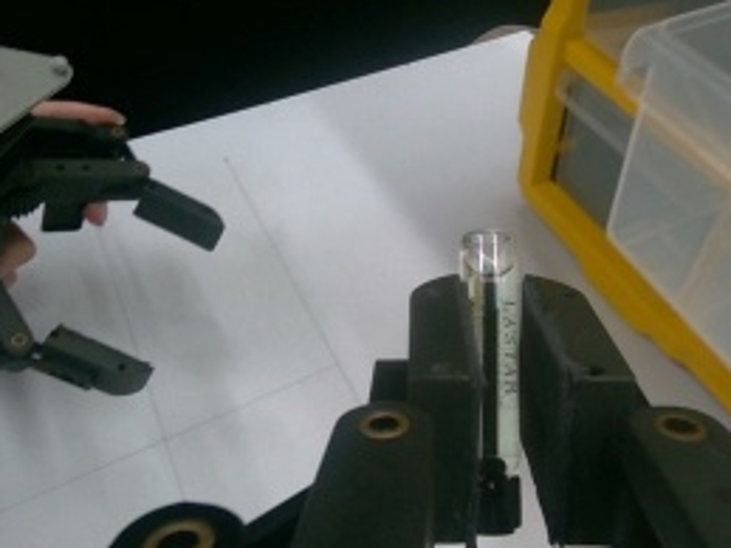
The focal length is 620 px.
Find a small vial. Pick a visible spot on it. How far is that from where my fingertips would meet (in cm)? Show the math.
Where the fingertips would meet: at (484, 334), depth ≈ 11.2 cm
Small vial: at (489, 264), depth ≈ 8.8 cm
Forward = object depth - fingertip depth = 8.8 - 11.2 = -2.4 cm
Right of the fingertips ≈ -0.1 cm
Down from the fingertips ≈ -1.2 cm
Total distance = √(forward² + right² + down²) = √((-2.4)² + (-0.1)² + (-1.2)²) = 2.7 cm
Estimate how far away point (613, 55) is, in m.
0.298
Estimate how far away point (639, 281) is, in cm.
33.6
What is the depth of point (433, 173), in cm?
43.0
